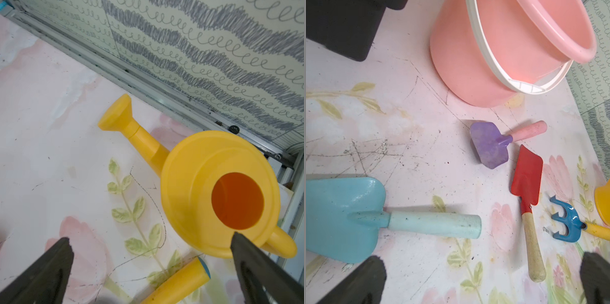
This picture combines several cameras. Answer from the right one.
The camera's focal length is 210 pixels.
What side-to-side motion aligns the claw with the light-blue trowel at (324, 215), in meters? My estimate is 0.139 m to the left.
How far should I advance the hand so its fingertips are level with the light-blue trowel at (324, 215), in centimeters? Around 7.6 cm forward.
